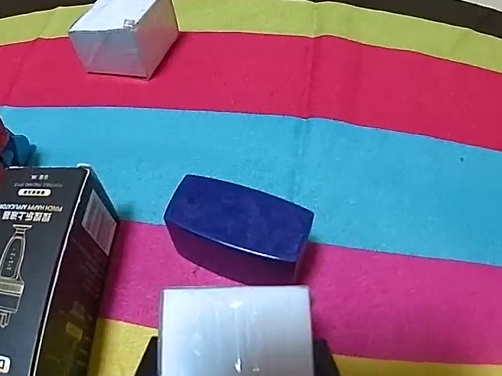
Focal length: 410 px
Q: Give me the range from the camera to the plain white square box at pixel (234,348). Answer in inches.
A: 3.9 in
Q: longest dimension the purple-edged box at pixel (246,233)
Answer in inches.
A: 1.9 in
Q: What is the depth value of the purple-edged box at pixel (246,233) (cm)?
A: 13.3 cm
